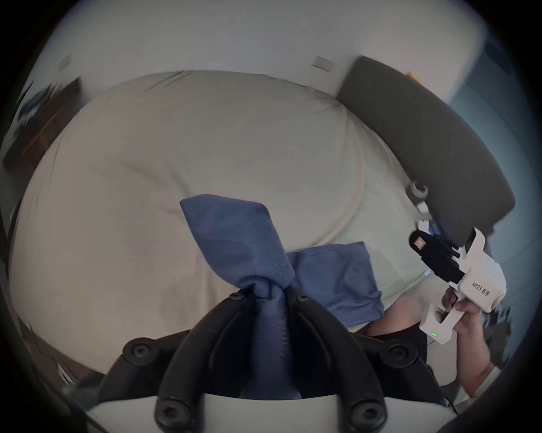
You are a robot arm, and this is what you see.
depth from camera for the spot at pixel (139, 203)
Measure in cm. I'd say 26 centimetres.
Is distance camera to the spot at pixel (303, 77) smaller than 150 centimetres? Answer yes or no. Yes
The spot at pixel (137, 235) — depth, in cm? The spot at pixel (137, 235) sits about 24 centimetres away.
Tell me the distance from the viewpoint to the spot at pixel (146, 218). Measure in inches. Maybe 10 inches.
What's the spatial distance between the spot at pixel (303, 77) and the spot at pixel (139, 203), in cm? About 121 centimetres, straight-line.
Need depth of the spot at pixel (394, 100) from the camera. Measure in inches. Its depth is about 23 inches.
